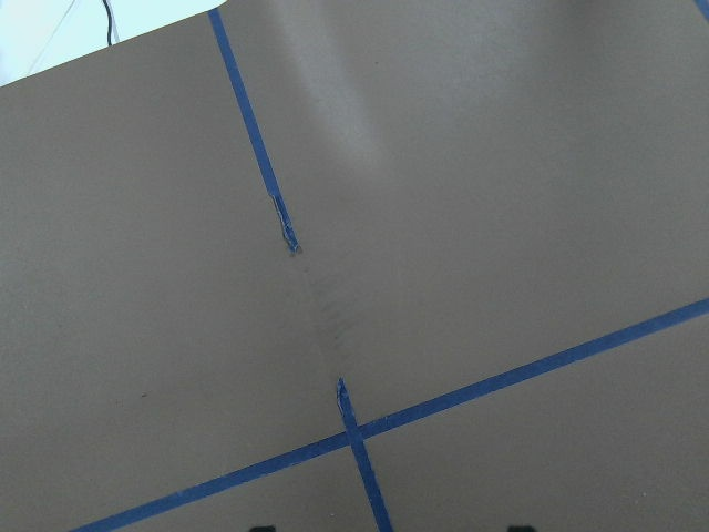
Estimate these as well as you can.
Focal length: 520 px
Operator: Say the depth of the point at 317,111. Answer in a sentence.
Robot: Measured from the camera, the point at 317,111 is 44.9cm away.
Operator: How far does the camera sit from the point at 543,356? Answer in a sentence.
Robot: In camera coordinates, the point at 543,356 has a depth of 37.9cm.
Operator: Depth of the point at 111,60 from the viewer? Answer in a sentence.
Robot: The point at 111,60 is at a depth of 48.3cm.
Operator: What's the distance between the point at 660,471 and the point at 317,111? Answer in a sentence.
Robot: Taking depth into account, the point at 660,471 and the point at 317,111 are 38.1cm apart.
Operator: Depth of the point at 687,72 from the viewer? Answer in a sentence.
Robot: From where the picture was taken, the point at 687,72 is about 42.5cm away.
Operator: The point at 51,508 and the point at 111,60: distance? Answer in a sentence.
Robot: A straight line from the point at 51,508 to the point at 111,60 would be 38.8cm long.
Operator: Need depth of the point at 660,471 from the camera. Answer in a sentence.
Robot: Seen from the camera, the point at 660,471 lies at a depth of 35.3cm.
